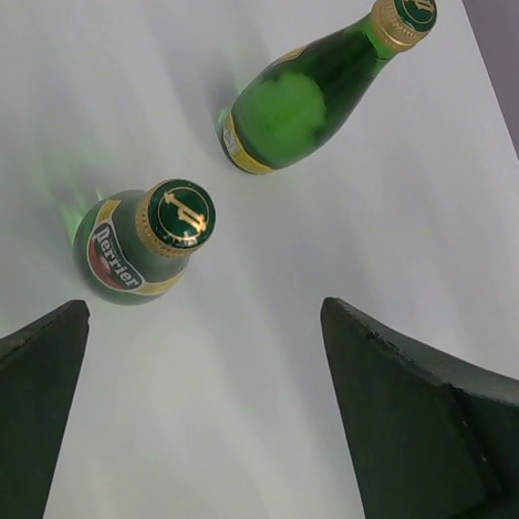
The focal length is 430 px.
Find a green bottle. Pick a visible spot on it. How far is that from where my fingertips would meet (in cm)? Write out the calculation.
Where the fingertips would meet: at (203, 308), depth ≈ 14.9 cm
Green bottle: at (299, 101), depth ≈ 26.6 cm
Forward = object depth - fingertip depth = 26.6 - 14.9 = 11.7 cm
Right of the fingertips ≈ 5.8 cm
Down from the fingertips ≈ -11.4 cm
Total distance = √(forward² + right² + down²) = √(11.7² + 5.8² + (-11.4)²) = 17.3 cm
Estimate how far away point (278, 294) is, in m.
0.361
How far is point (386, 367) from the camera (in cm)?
9.7
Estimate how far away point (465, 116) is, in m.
0.448
